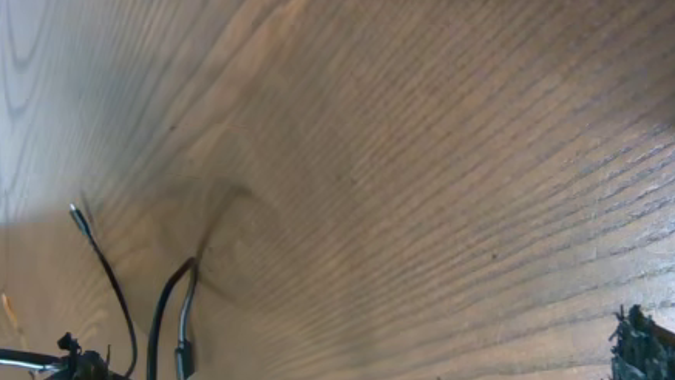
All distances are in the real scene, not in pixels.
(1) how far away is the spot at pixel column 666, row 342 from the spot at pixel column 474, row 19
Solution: 11.5 cm.
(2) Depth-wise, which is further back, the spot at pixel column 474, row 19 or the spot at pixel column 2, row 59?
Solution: The spot at pixel column 2, row 59.
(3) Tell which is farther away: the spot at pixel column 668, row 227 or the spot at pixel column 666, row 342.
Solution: The spot at pixel column 668, row 227.
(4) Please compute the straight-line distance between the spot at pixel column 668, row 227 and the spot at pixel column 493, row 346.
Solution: 8.0 cm.
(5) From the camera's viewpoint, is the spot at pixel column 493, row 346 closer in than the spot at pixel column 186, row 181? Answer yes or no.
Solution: Yes.
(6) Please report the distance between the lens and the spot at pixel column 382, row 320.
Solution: 23.1 cm.
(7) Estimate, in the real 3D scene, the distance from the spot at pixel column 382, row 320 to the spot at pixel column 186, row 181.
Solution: 16.4 cm.
